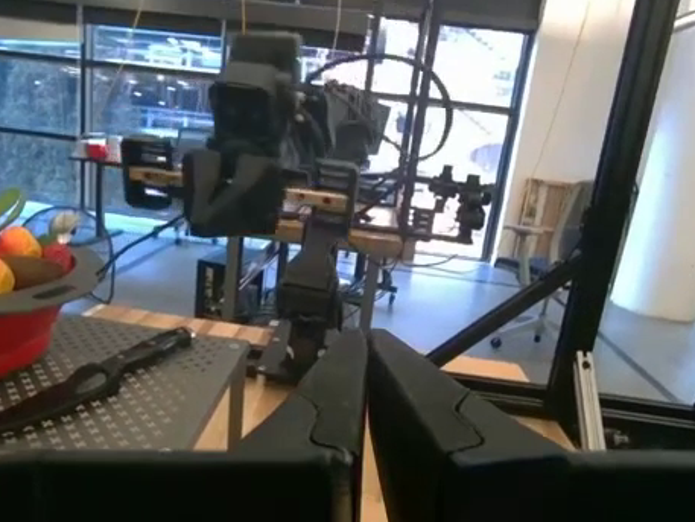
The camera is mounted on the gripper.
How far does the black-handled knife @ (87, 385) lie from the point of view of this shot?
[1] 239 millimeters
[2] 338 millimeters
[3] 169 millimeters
2
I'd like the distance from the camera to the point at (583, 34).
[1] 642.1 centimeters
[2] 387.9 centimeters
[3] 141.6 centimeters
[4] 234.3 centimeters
2
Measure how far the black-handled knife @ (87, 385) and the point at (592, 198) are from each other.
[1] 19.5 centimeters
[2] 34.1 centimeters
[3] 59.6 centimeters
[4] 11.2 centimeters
3
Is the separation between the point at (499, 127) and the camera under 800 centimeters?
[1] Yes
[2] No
1
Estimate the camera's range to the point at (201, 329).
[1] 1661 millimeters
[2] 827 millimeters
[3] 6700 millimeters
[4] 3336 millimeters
2
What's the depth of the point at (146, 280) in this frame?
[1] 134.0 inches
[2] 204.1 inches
1
